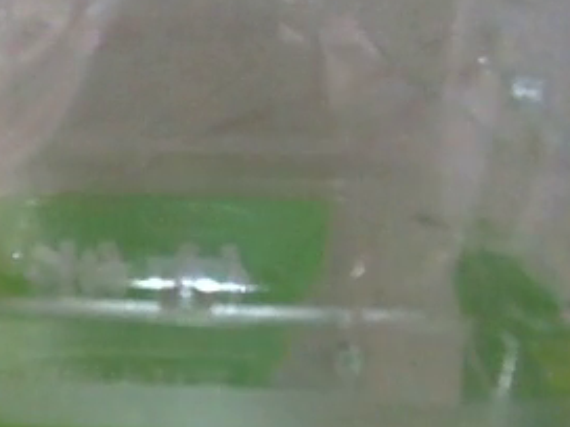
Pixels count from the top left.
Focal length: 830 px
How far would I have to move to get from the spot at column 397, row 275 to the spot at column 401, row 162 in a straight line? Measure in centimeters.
roughly 1.4 centimeters
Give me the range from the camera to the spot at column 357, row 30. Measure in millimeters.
roughly 104 millimeters
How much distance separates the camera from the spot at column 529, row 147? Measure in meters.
roughly 0.109 meters
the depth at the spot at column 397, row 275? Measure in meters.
roughly 0.107 meters
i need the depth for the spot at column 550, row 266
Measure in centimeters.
roughly 11.2 centimeters
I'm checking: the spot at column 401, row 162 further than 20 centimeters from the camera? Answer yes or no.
no
